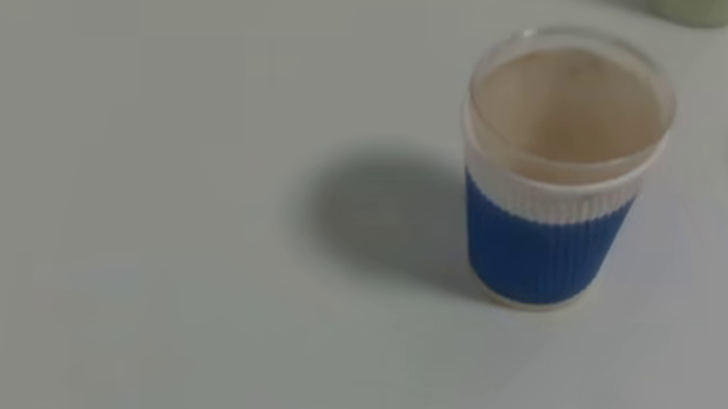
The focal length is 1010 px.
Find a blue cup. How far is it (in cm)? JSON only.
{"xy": [544, 214], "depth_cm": 22.8}
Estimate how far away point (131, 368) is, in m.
0.258
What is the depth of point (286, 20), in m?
0.326
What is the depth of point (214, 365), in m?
0.258
